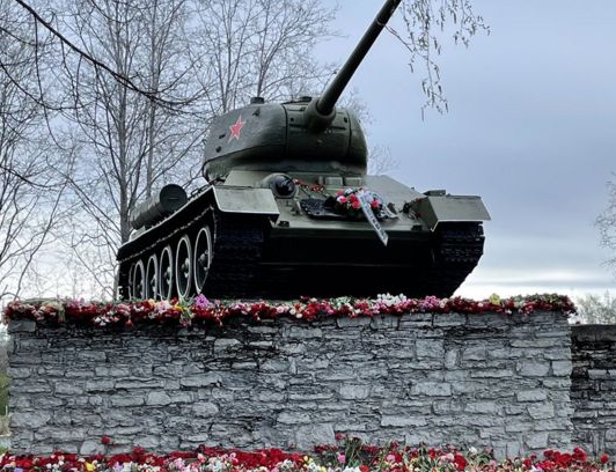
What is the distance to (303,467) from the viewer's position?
8071mm

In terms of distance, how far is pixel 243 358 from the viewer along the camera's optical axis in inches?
349

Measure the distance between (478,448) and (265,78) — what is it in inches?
564

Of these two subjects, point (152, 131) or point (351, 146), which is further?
point (152, 131)

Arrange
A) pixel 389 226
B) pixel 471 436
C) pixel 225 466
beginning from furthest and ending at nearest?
pixel 389 226, pixel 471 436, pixel 225 466

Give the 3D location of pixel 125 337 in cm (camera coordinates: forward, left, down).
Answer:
(865, 155, 86)

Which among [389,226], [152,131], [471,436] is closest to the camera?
[471,436]

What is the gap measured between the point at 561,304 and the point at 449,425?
1.57m

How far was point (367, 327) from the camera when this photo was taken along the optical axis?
9.16 m

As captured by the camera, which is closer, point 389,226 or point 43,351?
point 43,351

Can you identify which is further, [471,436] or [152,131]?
[152,131]

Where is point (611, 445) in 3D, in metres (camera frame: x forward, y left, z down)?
(10.26, -3.07, 2.12)

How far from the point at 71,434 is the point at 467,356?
360cm

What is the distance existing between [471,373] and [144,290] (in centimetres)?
721

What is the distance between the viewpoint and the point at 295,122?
504 inches

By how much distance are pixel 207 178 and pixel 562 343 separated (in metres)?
6.24

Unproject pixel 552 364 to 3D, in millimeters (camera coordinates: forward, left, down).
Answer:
(9592, -2312, 1219)

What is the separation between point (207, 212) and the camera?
11485 millimetres

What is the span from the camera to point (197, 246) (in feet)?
39.2

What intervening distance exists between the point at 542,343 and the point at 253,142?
4.83 m

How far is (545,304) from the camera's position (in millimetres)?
9587

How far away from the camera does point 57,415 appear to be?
8.41 m

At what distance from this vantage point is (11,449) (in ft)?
27.2
